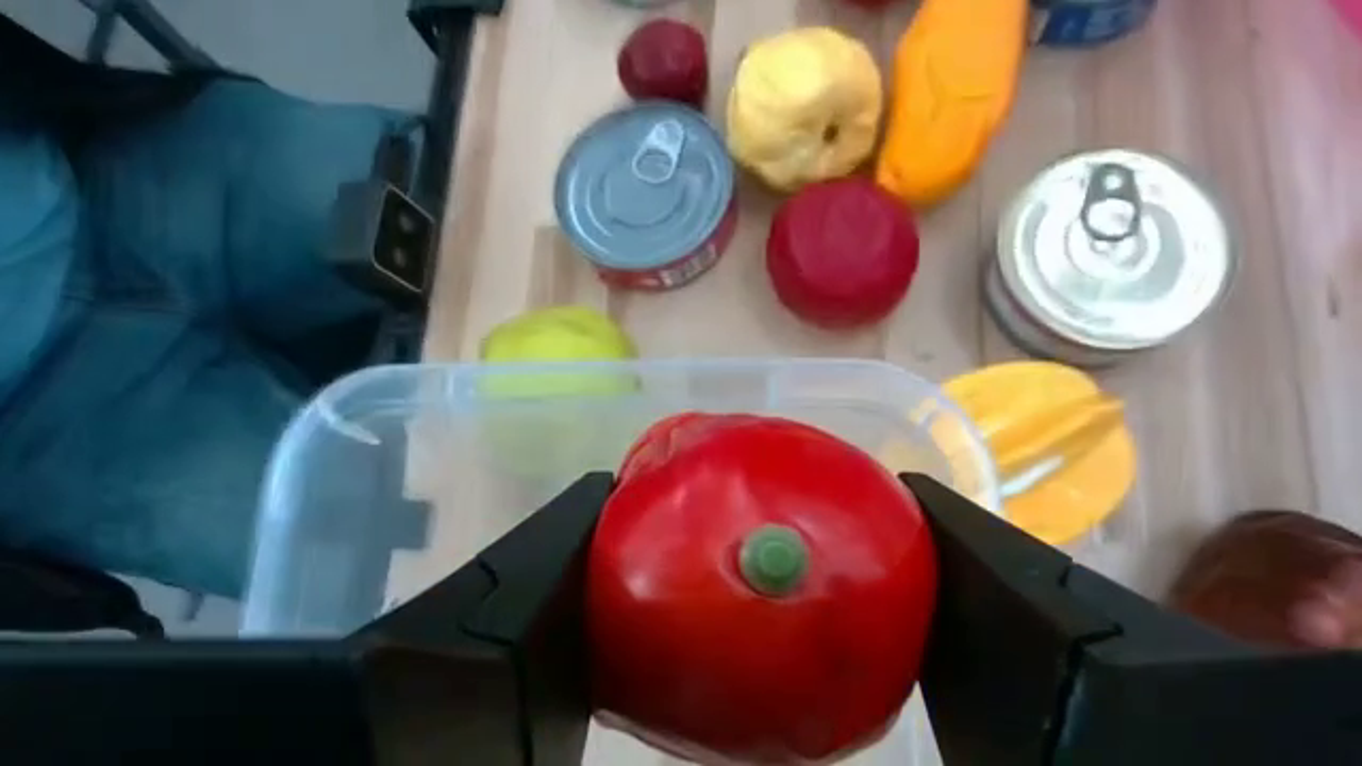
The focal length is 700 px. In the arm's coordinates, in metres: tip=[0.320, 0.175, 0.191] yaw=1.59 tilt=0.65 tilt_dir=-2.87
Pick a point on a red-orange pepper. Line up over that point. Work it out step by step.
Red-orange pepper: pixel (760, 579)
Spot straight below the gripper: (749, 503)
Error right in the picture ≈ 0.004 m
Error up in the picture ≈ -0.011 m
Picture right, in the arm's axes = (cos(yaw), sin(yaw)) = (cos(1.59), sin(1.59)) = (-0.019, 1.000)
Picture up, in the arm's axes = (-sin(yaw), cos(yaw)) = (-1.000, -0.019)
Move = error right · picture right + error up · picture up = 0.004 · (-0.019, 1.000) + (-0.011) · (-1.000, -0.019) = (0.011, 0.004) m
Target = tip + move = (0.320, 0.175) + (0.011, 0.004) = (0.331, 0.179) m
Distance to move = √(0.011² + 0.004²) = 0.012 m
Already lined up (within 0.02 m)? 0.012 < 0.02, so yes
